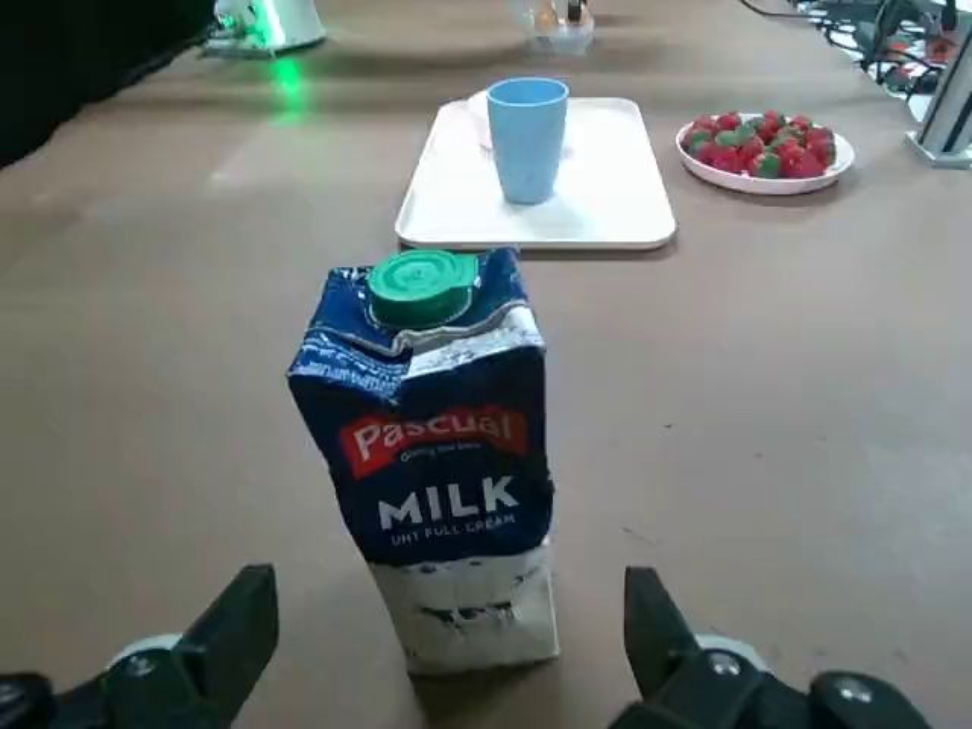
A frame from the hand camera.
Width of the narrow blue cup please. 6.8 cm
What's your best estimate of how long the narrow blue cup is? 12.1 cm
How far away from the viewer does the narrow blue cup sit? 52.9 cm
